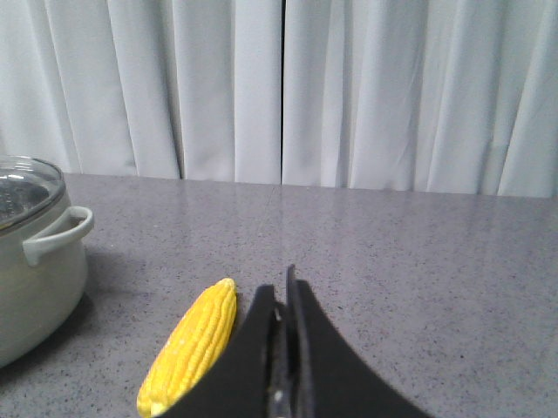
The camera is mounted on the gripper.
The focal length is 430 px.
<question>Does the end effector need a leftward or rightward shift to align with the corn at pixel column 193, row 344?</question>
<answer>Left</answer>
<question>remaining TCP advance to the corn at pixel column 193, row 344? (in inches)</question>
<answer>Roughly 7.6in</answer>
